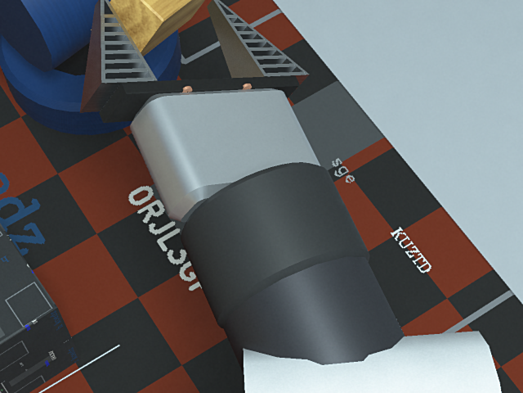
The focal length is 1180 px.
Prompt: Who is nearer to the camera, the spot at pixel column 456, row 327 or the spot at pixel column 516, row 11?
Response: The spot at pixel column 456, row 327 is closest.

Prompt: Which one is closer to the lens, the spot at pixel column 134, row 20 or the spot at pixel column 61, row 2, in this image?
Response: Closer: the spot at pixel column 134, row 20

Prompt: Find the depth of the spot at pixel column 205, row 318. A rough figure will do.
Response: Estimated at 0.68 m.

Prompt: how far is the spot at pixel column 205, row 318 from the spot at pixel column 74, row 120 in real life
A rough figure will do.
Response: Around 0.15 m, point to point.

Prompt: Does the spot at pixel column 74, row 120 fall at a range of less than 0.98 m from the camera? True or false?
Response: true

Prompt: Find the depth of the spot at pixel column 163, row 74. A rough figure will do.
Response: I'd estimate 0.73 m.

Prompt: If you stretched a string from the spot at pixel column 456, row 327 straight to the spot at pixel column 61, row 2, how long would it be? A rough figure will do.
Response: It's about 0.29 m.

